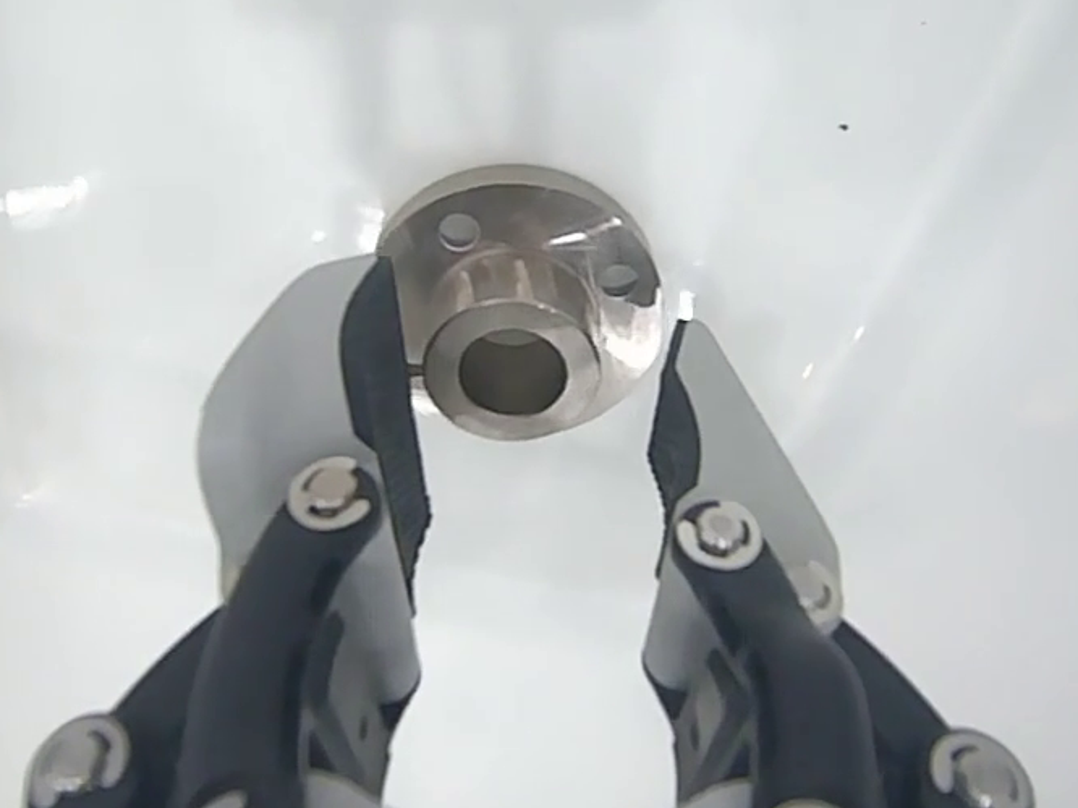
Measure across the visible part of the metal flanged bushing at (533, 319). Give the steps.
Actual span ≈ 4.6 cm
Opposite edges: (493, 168), (562, 428)
Apparent span = √((562 − 493)² + (428 − 168)²) = 269 px
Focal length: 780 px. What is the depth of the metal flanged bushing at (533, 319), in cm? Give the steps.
Depth = focal length × actual span / apparent span = 780 × 4.6 / 269 = 13.3 cm
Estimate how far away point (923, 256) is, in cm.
14.4
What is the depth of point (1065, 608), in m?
0.22
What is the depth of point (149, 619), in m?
0.20
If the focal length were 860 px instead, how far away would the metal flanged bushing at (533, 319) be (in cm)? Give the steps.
Depth = focal length × actual span / apparent span = 860 × 4.6 / 269 = 14.7 cm
